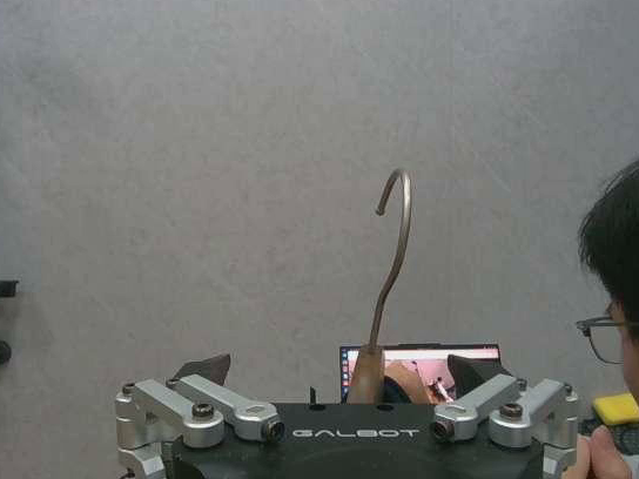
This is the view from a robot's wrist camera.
camera depth of the surface at [87, 412]: 113.5 centimetres
the surface at [572, 31] camera range: 118.0 centimetres
the surface at [631, 39] camera depth: 118.5 centimetres
distance camera to the surface at [505, 52]: 117.4 centimetres
distance from camera to the surface at [572, 161]: 117.8 centimetres
the surface at [29, 294] observed depth: 113.3 centimetres
